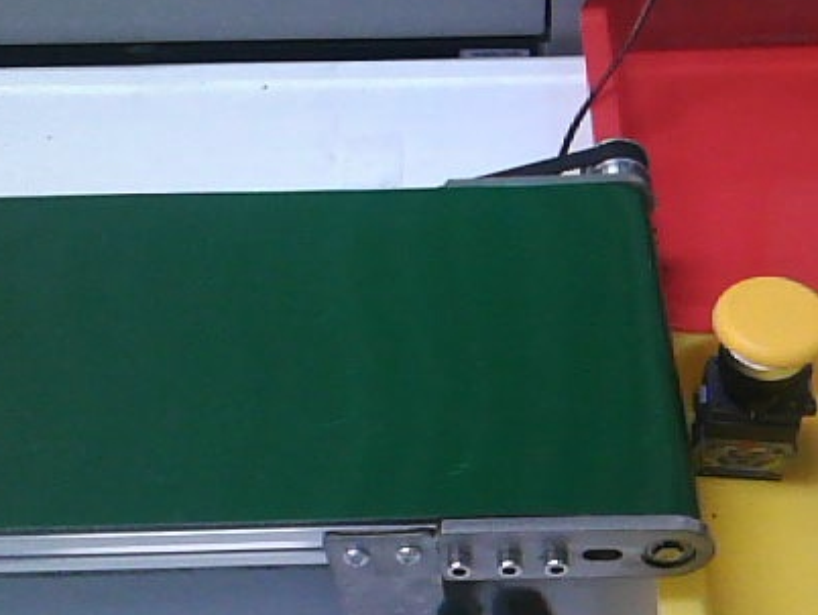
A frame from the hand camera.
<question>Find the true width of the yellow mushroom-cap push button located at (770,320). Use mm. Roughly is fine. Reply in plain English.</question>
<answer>Looks like 37 mm.</answer>
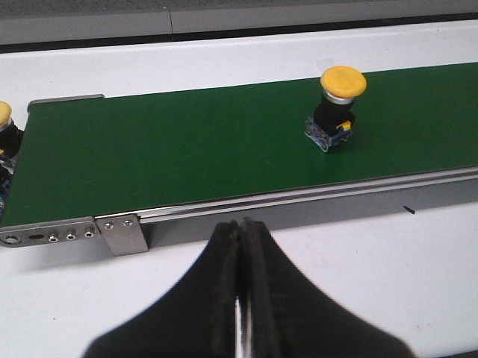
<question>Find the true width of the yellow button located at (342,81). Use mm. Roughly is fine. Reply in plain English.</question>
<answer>Looks like 37 mm.</answer>
